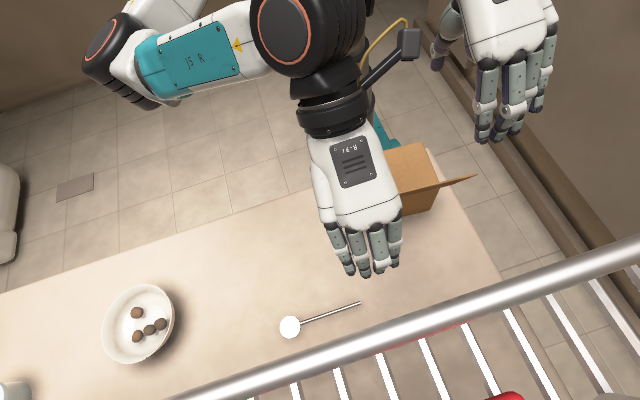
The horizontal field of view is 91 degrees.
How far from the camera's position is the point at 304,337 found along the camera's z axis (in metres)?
0.628

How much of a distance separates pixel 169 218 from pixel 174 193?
0.468 ft

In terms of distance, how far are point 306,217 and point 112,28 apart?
0.482m

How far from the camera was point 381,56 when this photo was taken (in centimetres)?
188.3

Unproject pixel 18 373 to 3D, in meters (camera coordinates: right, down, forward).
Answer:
(-0.645, 0.371, 0.677)

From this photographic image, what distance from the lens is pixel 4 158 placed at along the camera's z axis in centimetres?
196.7

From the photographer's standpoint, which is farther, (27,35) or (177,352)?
(27,35)

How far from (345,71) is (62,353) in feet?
2.744

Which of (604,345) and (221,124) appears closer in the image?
(604,345)

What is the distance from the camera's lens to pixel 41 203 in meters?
1.779

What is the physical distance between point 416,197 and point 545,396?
35.0 centimetres

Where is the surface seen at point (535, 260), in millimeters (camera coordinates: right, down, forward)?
(884, 248, 1298)

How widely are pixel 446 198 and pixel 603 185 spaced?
0.648 metres

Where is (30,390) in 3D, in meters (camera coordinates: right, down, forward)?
(-0.600, 0.395, 0.656)

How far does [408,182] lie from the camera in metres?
0.604

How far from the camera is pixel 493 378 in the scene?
36.0cm

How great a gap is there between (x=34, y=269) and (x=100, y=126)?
890mm

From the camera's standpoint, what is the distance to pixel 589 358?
35.5 centimetres

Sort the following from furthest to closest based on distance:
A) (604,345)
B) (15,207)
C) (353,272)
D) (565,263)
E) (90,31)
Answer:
(90,31) > (15,207) > (604,345) > (353,272) > (565,263)

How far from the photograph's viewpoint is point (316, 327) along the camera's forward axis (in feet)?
2.075

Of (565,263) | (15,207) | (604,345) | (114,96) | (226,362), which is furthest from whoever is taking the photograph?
(114,96)

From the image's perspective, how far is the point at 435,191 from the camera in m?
0.606

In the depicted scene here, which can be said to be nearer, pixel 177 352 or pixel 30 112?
pixel 177 352
